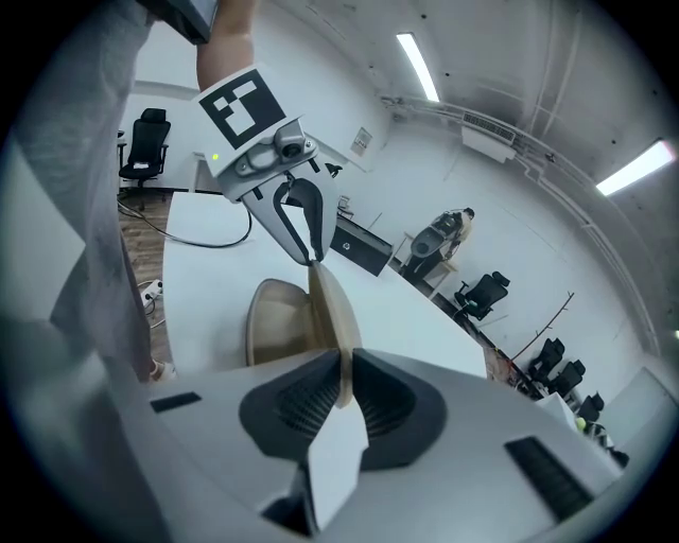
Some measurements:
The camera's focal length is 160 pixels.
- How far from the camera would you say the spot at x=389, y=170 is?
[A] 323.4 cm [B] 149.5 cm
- [A]
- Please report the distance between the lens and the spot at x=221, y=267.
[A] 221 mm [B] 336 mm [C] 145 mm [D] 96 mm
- [A]
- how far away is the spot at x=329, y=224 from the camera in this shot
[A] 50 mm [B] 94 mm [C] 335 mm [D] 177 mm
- [D]
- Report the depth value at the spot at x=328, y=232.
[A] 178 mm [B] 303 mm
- [A]
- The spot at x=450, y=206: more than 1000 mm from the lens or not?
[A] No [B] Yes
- [B]
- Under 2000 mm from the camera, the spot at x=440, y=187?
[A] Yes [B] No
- [B]
